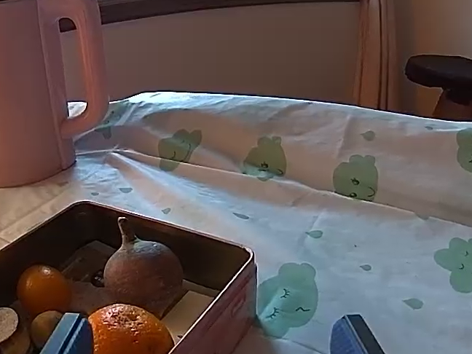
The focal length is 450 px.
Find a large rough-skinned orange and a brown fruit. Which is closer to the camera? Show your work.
Large rough-skinned orange: pixel (130, 338), depth ≈ 18.9 cm
Brown fruit: pixel (146, 275), depth ≈ 25.9 cm
Comparison: 18.9 < 25.9
Answer: large rough-skinned orange
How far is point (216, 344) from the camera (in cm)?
22.9
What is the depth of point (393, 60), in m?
2.17
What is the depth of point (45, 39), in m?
0.42
